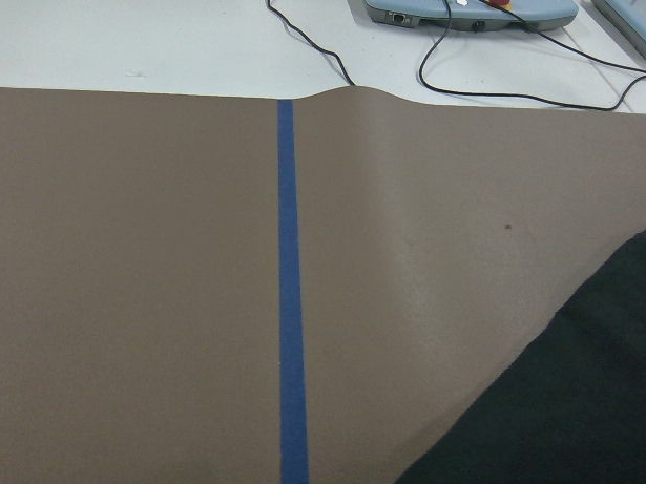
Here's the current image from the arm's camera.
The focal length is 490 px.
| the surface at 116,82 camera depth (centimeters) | 51.3 |
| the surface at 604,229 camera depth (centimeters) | 27.8 |
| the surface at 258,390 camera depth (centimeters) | 19.6 |
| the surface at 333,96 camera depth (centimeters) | 33.3 |
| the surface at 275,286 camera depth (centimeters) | 23.1 |
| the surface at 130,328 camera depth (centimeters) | 21.0 |
